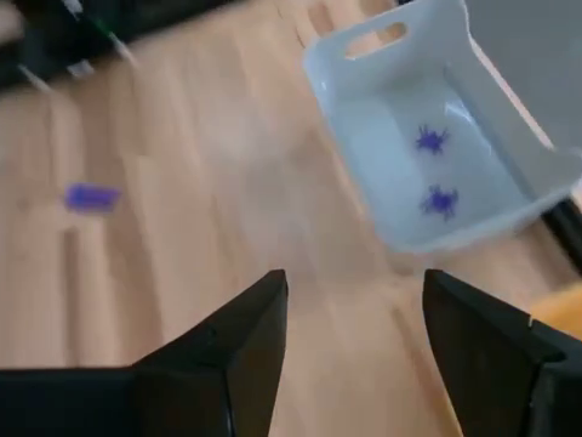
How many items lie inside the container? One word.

Two

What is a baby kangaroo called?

A joey

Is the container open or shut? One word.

Open

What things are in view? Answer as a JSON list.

["pale grey bin", "purple spiky trinkets", "purple block-like object", "wooden surface", "black gripper fingers", "yellow-orange object at the edge"]

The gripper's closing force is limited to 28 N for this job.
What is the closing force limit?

The closing force limit is 28 N.

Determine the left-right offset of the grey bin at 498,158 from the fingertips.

13.3 cm right.

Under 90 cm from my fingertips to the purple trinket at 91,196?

Yes.

